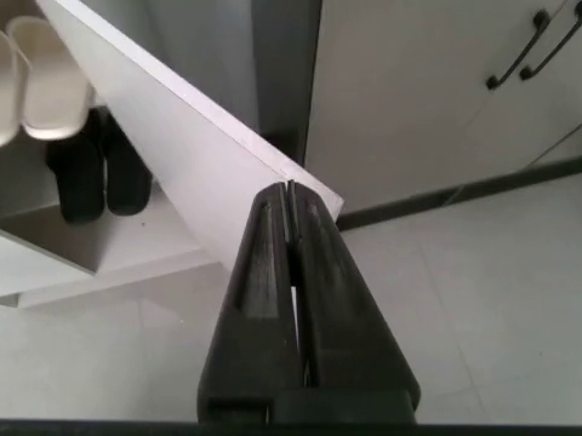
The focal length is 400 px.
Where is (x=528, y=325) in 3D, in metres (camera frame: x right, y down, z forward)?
(0.611, 0.278, 1.074)

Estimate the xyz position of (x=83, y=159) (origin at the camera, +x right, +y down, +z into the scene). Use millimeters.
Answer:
(-385, -109, 702)

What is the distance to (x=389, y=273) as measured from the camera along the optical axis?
1098mm

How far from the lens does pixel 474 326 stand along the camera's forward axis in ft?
3.50

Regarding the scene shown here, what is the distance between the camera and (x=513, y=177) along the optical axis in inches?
41.82

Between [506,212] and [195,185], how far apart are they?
1029 mm

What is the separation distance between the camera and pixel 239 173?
0.27m

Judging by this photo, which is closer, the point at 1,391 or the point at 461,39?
the point at 461,39

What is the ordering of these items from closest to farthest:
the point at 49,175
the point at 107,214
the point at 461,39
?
the point at 461,39 < the point at 49,175 < the point at 107,214

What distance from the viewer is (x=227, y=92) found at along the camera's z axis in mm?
926

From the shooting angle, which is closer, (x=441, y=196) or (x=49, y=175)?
(x=49, y=175)

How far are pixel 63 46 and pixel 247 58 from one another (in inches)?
16.81

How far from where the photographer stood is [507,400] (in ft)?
3.37

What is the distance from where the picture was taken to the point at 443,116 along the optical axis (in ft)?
2.09

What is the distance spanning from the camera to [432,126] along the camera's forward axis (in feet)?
2.15

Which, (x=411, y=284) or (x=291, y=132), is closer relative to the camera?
(x=291, y=132)

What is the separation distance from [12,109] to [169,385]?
779 millimetres

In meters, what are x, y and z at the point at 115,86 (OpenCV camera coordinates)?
(-0.149, -0.111, 0.323)

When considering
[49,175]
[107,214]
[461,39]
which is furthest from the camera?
[107,214]

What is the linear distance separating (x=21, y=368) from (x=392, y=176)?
1.05m

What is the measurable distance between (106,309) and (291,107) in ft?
2.65

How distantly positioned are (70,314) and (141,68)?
1005 millimetres

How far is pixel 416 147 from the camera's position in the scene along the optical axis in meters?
0.71
